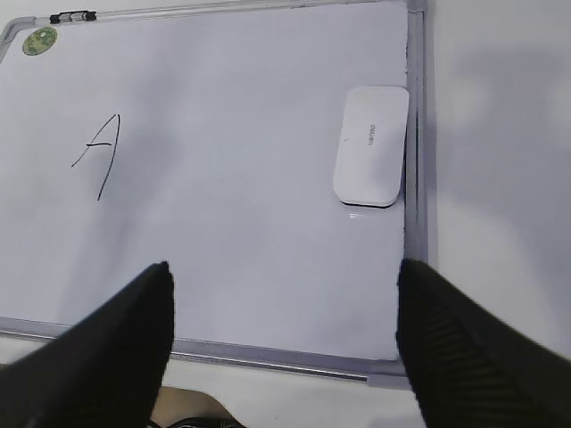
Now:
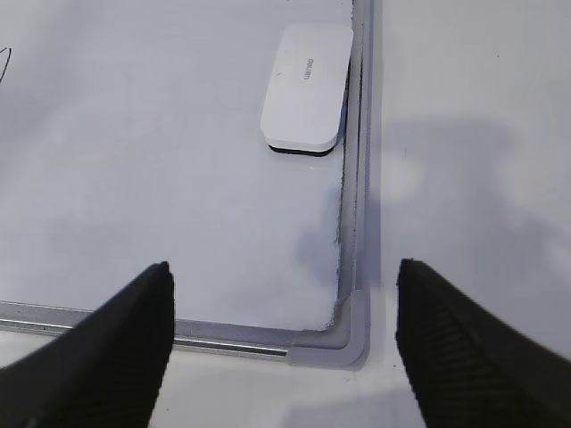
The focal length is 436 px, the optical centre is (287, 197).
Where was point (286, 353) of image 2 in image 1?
[367, 379]
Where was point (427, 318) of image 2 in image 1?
on the gripper
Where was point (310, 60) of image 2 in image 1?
[373, 126]
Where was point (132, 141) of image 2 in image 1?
[227, 197]
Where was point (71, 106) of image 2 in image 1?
[176, 167]
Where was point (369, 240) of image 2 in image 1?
hidden
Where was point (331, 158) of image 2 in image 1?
[394, 209]
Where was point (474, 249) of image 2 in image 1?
[520, 288]
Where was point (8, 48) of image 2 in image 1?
[117, 115]
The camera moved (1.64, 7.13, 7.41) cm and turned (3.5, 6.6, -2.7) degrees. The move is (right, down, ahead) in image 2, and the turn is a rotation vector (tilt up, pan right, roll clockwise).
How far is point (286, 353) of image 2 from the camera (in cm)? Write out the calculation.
Match in image 1: (367, 379)
Lens distortion: small
With the camera's turn undone = (367, 379) rotated by (-3.5, -6.6, 2.7) degrees = (308, 411)
Disparity in y = 411 - 353 = 58 px
Pixels from centre = 411 - 197 = 214 px
Depth = (focal length · move down - pixels from centre · move ahead) / disparity = (436 · 7.13 - 214 · 7.41) / 58 = (3108.68 - 1585.74) / 58 = 1522.94 / 58 = 26.3 cm
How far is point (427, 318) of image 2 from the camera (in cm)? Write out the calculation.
Match in image 1: it moves with the camera, so can't triangulate
Depth by eye ≈ 9.8 cm
